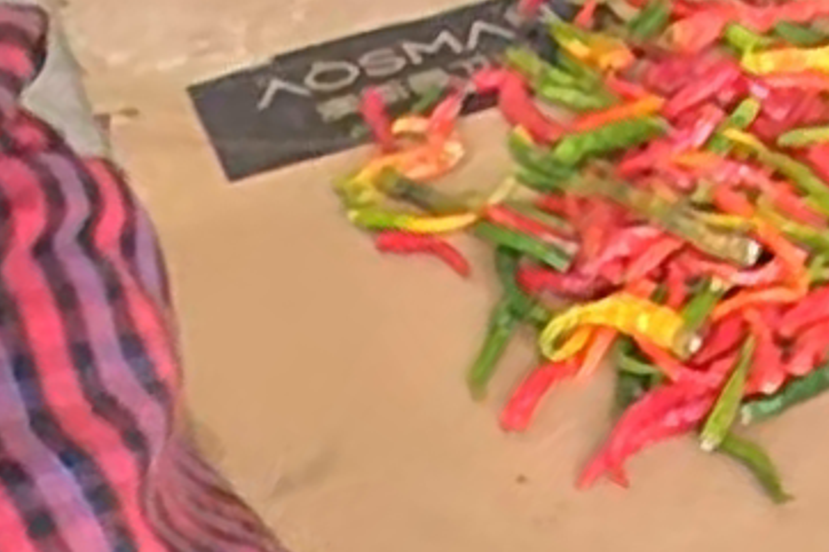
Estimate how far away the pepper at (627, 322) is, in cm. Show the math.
Edge pixels: (539, 336), (693, 331)
Physical size ≈ 6.6 cm
Size in pixels = √((693 - 539)² + (336 - 331)²) = 154 px
Focal length ≈ 1460 px
Depth = focal length · physical size / size in pixels = 1460 · 6.6 / 154 = 62.6 cm
